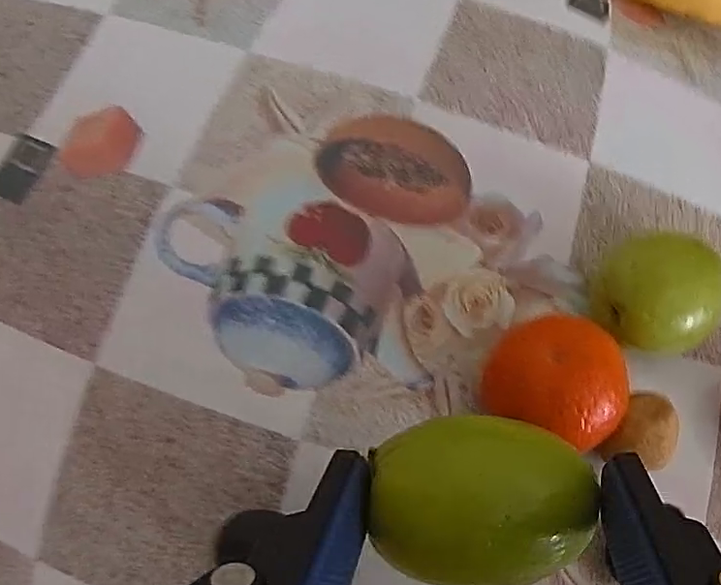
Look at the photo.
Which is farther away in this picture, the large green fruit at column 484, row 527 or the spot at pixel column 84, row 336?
the spot at pixel column 84, row 336
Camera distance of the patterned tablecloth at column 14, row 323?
Estimated at 16.8 centimeters.
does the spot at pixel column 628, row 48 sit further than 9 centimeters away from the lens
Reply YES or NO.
YES
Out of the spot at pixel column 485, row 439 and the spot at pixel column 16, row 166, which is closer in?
The spot at pixel column 485, row 439, I think.
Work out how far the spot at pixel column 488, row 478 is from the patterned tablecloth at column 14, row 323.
15.1 centimeters
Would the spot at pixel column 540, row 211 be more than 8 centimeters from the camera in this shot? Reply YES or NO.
YES
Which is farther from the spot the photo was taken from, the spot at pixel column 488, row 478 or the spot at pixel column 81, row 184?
the spot at pixel column 81, row 184
